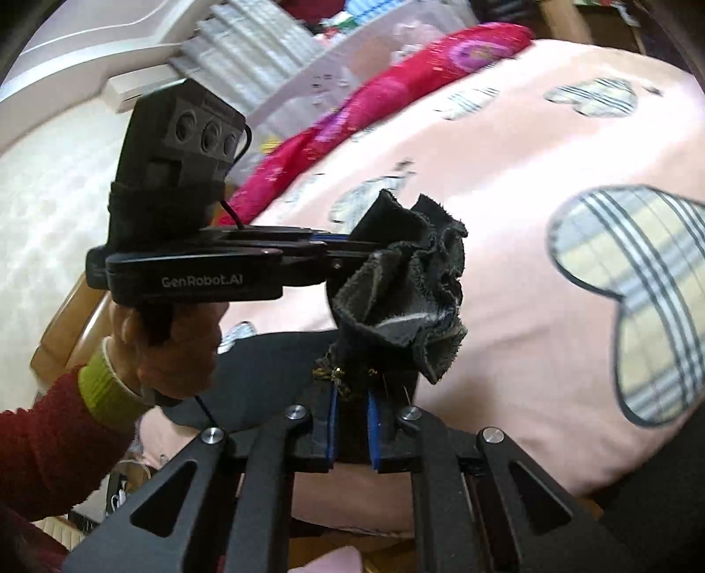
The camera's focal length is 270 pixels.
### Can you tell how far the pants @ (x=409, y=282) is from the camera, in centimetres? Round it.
9 centimetres.

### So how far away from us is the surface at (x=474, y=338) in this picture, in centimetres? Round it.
19 centimetres.

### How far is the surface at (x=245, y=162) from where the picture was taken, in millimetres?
1838 millimetres.

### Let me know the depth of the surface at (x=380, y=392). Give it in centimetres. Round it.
9 centimetres.

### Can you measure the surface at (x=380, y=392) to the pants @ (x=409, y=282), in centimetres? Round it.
4 centimetres.

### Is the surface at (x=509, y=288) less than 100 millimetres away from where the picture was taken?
Nope.

